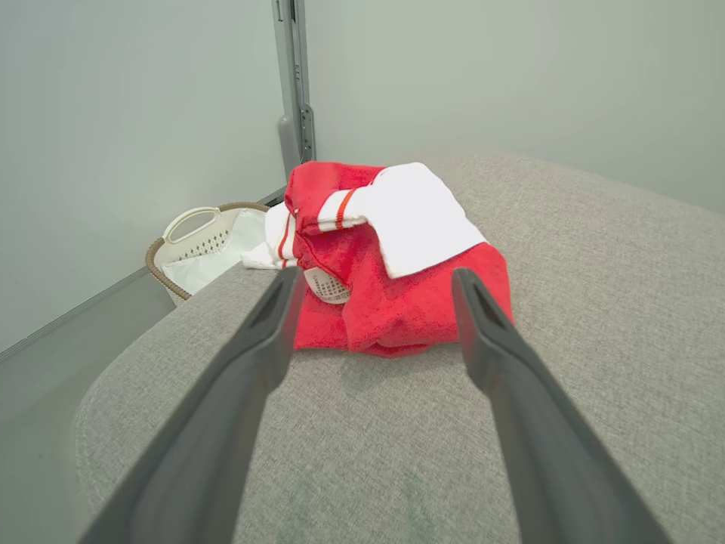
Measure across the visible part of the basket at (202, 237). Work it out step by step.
Actual size ≈ 9.4 cm
Edge pixels: (177, 216), (217, 251)
Size in the image = √((217 − 177)² + (251 − 216)²) = 53 px
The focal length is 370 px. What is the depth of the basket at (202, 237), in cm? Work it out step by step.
Depth = focal length × actual size ÷ size in the image = 370 × 9.4 ÷ 53 = 65.6 cm
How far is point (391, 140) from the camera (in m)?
0.844
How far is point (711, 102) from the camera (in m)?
0.509
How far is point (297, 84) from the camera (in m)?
0.828
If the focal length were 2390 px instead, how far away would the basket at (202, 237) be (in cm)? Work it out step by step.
Depth = focal length × actual size ÷ size in the image = 2390 × 9.4 ÷ 53 = 423.9 cm
